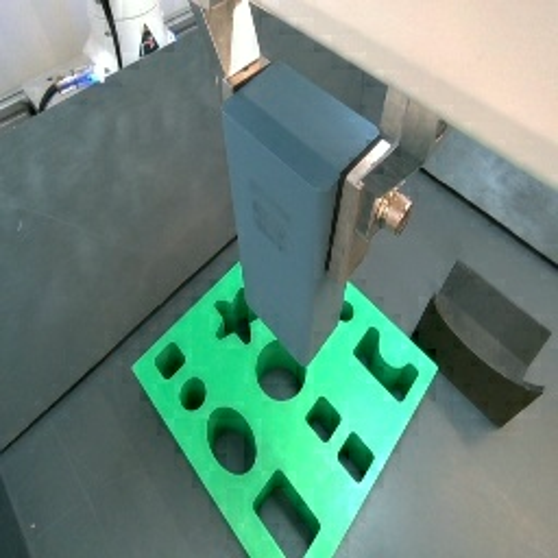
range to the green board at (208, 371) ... 35.2 cm
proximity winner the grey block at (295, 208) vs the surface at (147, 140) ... the grey block at (295, 208)
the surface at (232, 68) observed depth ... 13.1 cm
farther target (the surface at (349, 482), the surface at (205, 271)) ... the surface at (205, 271)
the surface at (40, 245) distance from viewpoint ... 35.0 cm
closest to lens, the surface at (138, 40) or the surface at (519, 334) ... the surface at (519, 334)
